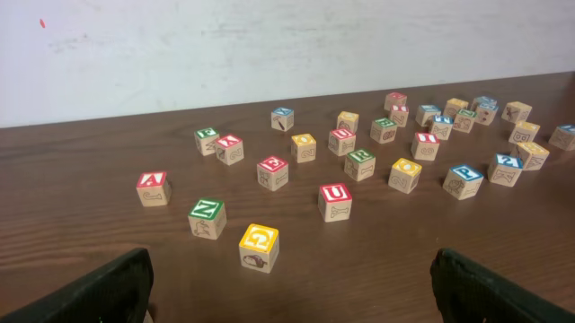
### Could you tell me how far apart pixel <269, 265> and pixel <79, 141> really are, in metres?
Approx. 0.417 m.

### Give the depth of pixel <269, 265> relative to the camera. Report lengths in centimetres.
Approx. 26.9 cm.

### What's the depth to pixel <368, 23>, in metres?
Approx. 0.597 m.

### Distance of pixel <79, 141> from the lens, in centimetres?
Approx. 48.3 cm.

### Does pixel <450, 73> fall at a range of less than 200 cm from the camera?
Yes.

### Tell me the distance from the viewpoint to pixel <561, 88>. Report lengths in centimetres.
Approx. 70.9 cm.

